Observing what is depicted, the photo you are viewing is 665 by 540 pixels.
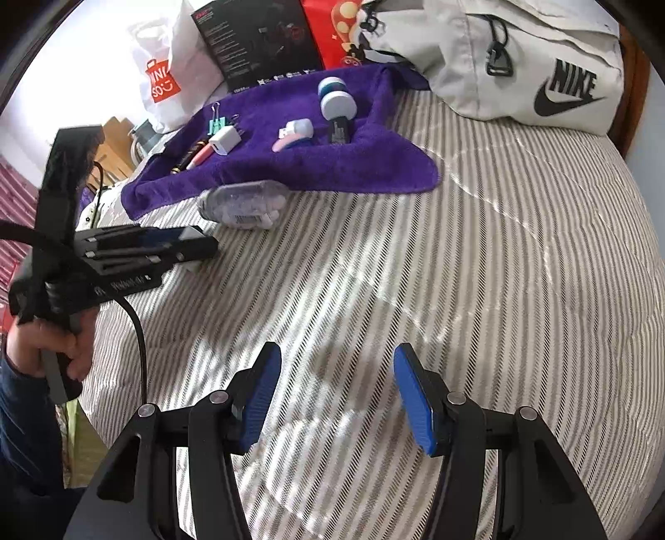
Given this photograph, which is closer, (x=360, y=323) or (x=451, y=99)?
(x=360, y=323)

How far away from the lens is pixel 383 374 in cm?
13.0

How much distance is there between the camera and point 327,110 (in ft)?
0.72

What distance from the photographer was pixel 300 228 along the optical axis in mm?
189

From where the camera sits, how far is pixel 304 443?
123mm

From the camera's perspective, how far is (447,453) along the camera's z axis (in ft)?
0.18

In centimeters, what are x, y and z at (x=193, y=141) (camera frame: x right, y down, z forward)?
(-23.8, -23.3, 32.3)

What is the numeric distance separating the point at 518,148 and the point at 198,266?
32.1 cm

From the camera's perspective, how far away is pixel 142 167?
15.61 inches

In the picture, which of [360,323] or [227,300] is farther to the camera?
[227,300]

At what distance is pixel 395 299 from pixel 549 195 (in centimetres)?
16.6

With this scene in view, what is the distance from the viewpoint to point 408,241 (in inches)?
6.38

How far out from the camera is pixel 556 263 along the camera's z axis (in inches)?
5.05

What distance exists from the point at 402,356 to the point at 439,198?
12.3cm

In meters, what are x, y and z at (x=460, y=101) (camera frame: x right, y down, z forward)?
(0.129, -0.191, 0.197)

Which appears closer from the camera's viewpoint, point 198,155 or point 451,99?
point 451,99

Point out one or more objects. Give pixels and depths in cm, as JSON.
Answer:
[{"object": "striped bed", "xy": [457, 270], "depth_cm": 14.5}]

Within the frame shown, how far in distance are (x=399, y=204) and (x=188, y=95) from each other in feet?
1.63
